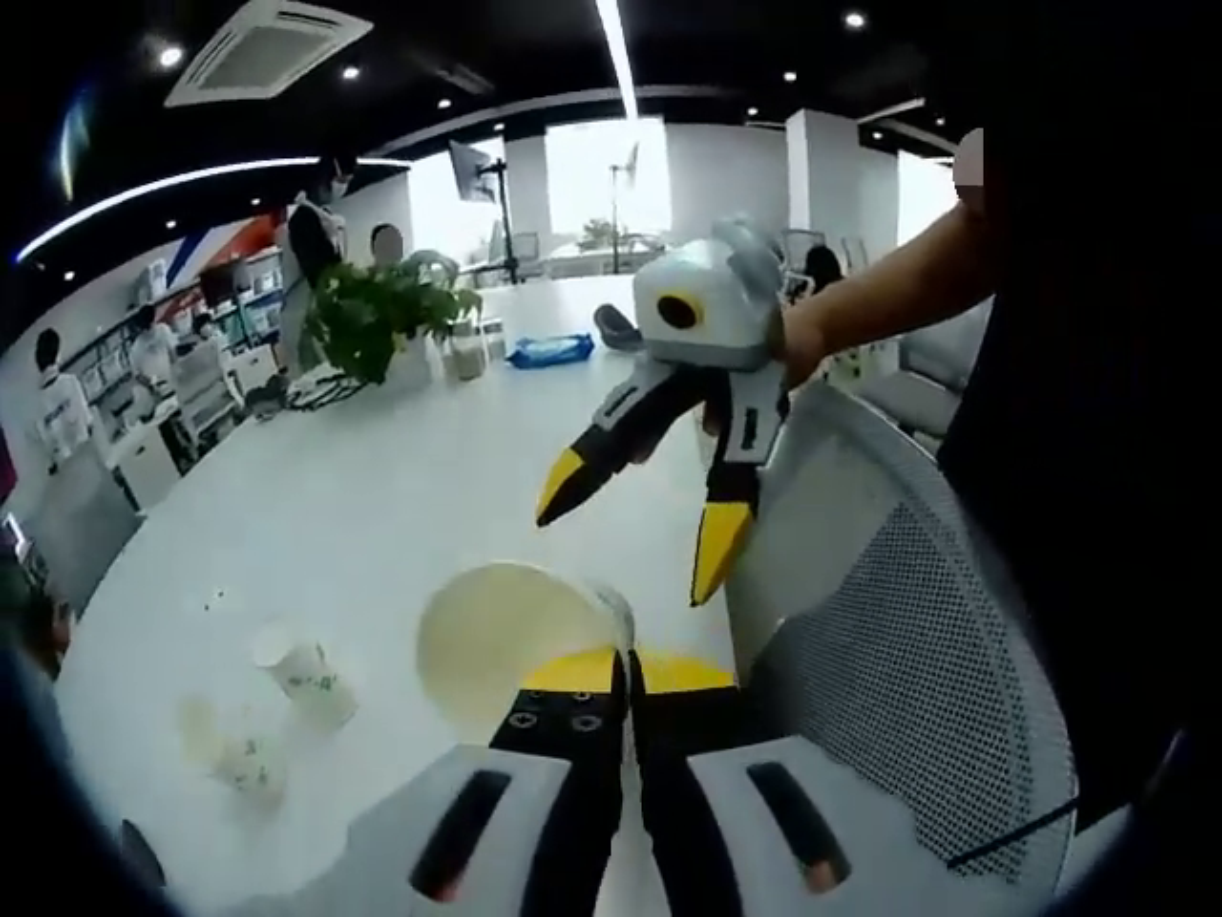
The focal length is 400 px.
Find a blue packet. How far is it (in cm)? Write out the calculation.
Location: (569, 348)
Endpoints: (508, 355), (592, 347)
Size in the image = sqrt((592 - 508)^2 + (355 - 347)^2) = 84 px
True size: about 17.6 cm
Depth = focal length * true size / size in the image = 400 * 17.6 / 84 = 83.8 cm
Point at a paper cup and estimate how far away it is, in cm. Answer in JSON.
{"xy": [499, 621], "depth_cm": 11.3}
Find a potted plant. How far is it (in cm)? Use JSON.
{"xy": [371, 310], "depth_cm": 59.0}
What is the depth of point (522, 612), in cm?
11.3
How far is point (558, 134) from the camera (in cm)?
416.3
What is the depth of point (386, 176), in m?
4.256
